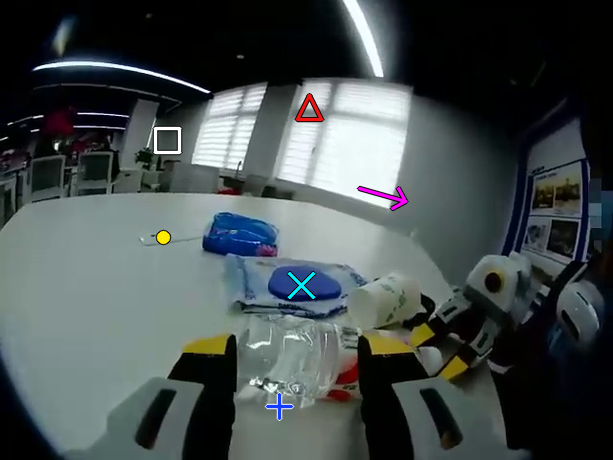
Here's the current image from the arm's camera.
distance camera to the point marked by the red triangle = 251 cm
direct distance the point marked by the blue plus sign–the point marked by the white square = 602 cm
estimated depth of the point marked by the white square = 400 cm
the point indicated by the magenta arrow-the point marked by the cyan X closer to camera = The point marked by the cyan X
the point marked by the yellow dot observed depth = 33 cm
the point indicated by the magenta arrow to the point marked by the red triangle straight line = 191 cm
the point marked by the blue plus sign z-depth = 11 cm
